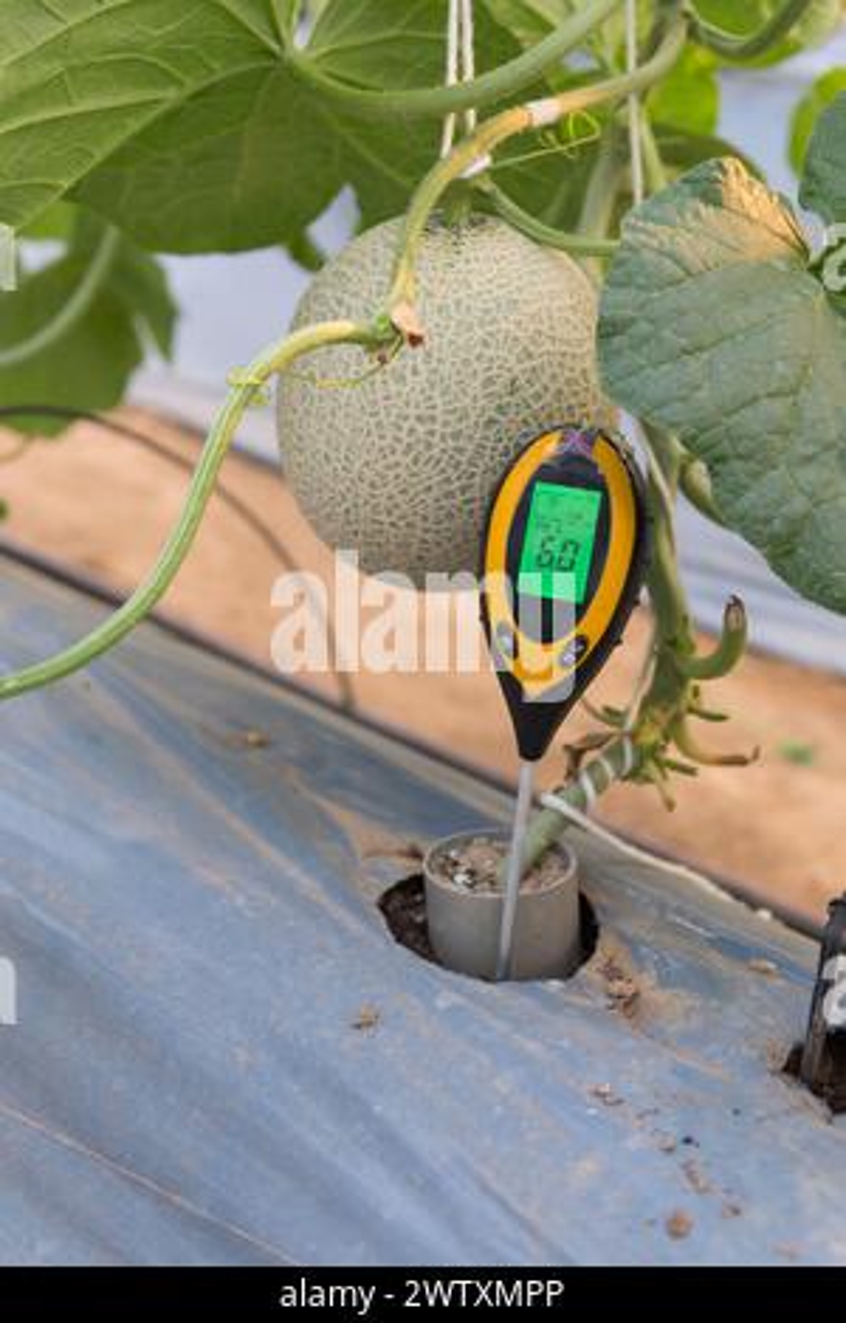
Prompt: Where along the depth axis is the plant stem located at column 494, row 139, counting from the camera? Answer in a sentence.
Response: The camera depth at the plant stem located at column 494, row 139 is 934 mm.

Prompt: What's the depth to the green melon located at column 435, row 393? Answer in a sentence.
Response: The camera sees the green melon located at column 435, row 393 at a depth of 963 mm.

Prompt: How far away does the black meter casing sit from the point where this was shot? Answer in a sentence.
Response: From the lens, the black meter casing is about 927 mm away.

